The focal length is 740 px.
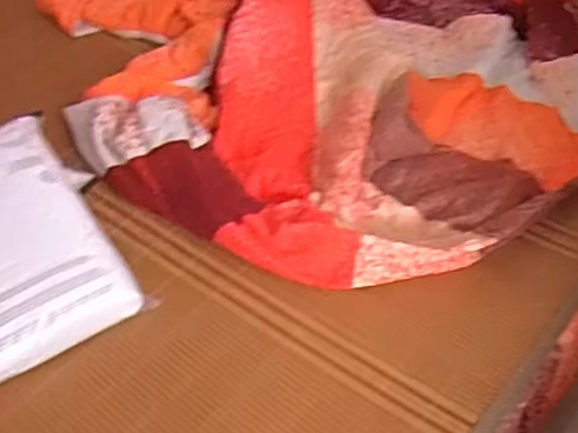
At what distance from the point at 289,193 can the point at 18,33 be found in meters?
0.888

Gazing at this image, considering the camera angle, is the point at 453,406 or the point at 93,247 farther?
the point at 93,247

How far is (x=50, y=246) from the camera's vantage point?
3.648 ft

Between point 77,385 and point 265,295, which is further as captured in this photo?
point 265,295

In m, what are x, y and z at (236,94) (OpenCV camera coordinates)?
(-0.100, -0.233, 1.432)

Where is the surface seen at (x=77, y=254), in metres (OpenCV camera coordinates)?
(-0.313, 0.057, 1.122)

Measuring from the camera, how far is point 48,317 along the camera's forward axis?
1.074 metres

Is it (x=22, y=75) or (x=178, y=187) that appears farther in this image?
(x=22, y=75)

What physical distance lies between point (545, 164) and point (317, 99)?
1.543 ft

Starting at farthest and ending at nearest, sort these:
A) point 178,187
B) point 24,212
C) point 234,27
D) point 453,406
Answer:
point 234,27
point 178,187
point 24,212
point 453,406

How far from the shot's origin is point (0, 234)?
3.594ft

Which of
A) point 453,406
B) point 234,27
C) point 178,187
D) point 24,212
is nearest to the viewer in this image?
point 453,406

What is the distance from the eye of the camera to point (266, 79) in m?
1.486

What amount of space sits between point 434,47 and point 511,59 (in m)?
0.172

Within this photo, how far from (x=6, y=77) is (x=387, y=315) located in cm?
100.0

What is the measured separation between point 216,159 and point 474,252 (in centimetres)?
47.0

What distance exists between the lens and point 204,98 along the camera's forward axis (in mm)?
1482

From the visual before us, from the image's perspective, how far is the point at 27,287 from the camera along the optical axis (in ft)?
3.492

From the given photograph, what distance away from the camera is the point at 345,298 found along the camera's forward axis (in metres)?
1.168

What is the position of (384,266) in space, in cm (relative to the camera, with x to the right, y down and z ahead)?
(14.7, 7.7, 114.0)

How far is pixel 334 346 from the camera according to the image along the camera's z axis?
1.091m

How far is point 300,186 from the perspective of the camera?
4.169ft

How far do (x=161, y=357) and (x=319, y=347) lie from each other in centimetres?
22.9
